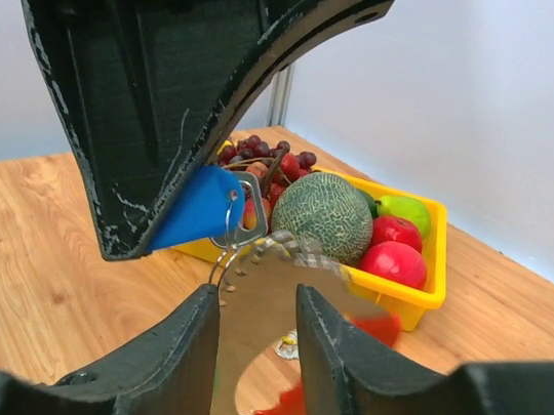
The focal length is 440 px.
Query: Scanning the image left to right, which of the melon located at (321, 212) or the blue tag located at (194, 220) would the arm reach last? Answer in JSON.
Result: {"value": "the melon"}
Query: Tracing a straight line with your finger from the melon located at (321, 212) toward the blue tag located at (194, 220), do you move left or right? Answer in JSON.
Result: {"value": "left"}
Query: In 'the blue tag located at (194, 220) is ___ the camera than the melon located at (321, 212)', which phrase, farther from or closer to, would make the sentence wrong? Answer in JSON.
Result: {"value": "farther from"}
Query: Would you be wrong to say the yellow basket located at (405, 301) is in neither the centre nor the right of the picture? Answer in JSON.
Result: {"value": "yes"}
